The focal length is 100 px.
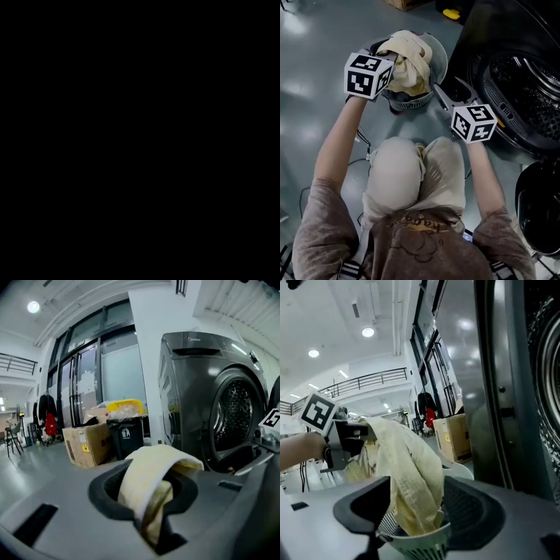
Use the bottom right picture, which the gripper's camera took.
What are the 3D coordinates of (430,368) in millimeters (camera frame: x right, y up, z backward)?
(359, 1701, -3150)

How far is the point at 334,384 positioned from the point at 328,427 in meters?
6.689

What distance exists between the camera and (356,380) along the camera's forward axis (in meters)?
4.692

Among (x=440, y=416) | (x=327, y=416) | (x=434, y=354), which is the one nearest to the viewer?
(x=327, y=416)

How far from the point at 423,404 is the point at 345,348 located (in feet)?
17.091

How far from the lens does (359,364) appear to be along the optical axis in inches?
189.80

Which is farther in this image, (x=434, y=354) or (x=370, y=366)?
(x=370, y=366)

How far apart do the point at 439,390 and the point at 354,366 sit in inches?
204.51

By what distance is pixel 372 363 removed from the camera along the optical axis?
497.0cm

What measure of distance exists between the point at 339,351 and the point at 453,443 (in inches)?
261.63

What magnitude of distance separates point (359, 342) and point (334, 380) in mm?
2551

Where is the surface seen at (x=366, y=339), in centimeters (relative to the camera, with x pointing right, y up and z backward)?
(-263.9, 417.7, -400.7)

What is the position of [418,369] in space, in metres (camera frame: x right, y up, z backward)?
(-0.045, 2.203, -4.141)

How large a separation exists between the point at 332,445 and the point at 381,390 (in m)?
5.172

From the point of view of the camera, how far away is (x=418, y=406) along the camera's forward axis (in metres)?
3.181

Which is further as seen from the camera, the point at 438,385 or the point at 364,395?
the point at 364,395

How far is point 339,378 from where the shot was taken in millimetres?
4527

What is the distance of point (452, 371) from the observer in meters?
2.039

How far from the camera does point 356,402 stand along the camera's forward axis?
15.344 feet

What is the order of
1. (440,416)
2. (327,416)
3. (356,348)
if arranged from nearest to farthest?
(327,416) → (440,416) → (356,348)

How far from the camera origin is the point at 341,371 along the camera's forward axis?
4.593m

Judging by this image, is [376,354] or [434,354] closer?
[434,354]

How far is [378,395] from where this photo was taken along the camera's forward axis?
4.791 metres
